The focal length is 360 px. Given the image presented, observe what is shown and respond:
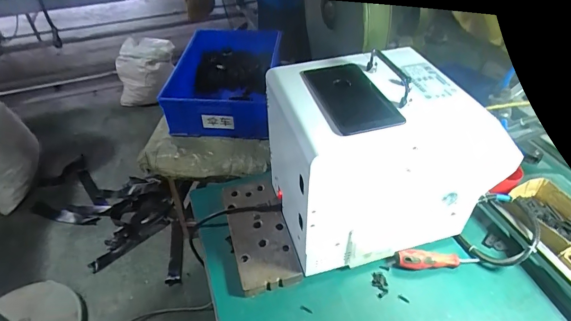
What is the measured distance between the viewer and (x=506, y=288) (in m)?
0.610

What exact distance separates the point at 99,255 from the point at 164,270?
1.164 feet

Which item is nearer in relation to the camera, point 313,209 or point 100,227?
point 313,209

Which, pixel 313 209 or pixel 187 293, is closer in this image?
pixel 313 209

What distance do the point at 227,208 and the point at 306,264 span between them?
0.663 feet

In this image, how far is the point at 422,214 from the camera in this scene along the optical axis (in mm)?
578

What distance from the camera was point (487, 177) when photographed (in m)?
0.561

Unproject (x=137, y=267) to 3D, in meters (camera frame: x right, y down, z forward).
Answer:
(-0.664, 0.479, 1.637)

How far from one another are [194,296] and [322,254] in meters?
1.099

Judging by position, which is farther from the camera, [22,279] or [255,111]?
[22,279]

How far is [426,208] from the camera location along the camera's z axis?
1.876 ft

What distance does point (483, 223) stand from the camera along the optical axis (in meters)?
0.710

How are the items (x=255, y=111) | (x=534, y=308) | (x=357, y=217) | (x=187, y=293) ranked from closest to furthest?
1. (x=357, y=217)
2. (x=534, y=308)
3. (x=255, y=111)
4. (x=187, y=293)

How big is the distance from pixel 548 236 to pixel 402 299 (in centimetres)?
27.2

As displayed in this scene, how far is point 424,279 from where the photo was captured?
61.6 centimetres

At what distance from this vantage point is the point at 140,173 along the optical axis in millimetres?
2035

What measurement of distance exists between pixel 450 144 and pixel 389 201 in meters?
0.114

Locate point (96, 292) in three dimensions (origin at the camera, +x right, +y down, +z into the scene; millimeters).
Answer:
(-829, 581, 1602)

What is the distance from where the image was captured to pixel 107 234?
181.5 cm

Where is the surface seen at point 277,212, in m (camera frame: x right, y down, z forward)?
(-0.015, 0.100, 0.699)

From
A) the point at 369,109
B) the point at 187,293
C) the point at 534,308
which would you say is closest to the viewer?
the point at 369,109

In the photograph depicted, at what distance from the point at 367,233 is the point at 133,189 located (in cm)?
173.6

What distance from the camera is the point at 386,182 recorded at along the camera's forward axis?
498mm
